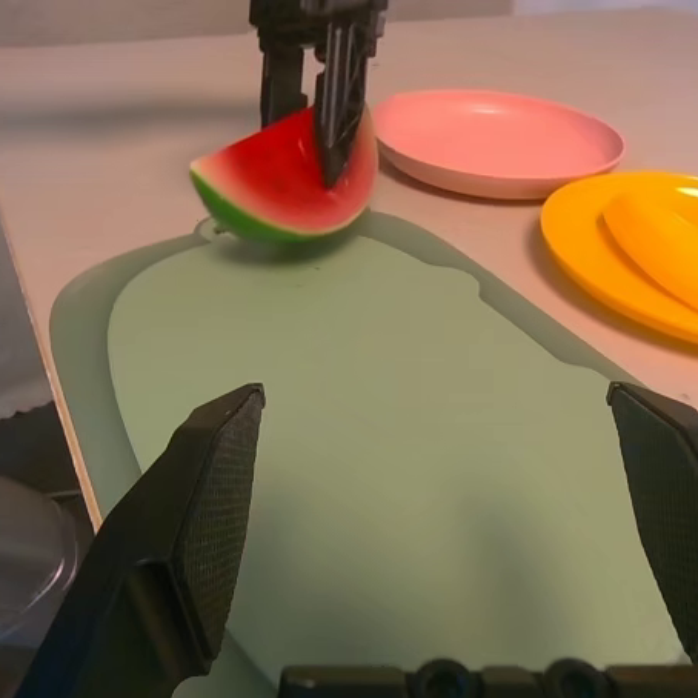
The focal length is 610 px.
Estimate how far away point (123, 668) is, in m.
0.074
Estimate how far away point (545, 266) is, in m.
0.346
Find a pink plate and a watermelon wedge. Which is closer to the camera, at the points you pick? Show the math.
Pink plate: at (472, 142), depth: about 46.6 cm
Watermelon wedge: at (263, 191), depth: about 30.1 cm
Compare the depths: 30.1 < 46.6
Closer to the camera: watermelon wedge
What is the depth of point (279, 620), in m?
0.180
